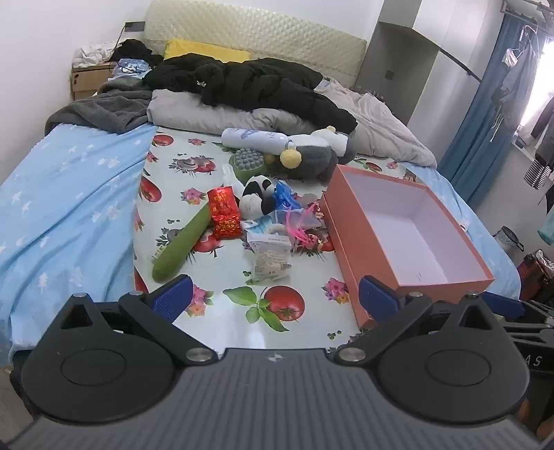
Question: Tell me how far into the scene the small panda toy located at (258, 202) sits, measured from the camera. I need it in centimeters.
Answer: 51.7

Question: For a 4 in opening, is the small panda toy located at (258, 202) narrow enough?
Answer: yep

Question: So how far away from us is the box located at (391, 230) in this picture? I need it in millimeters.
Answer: 640

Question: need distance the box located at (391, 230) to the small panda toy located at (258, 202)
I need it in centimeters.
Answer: 36.7

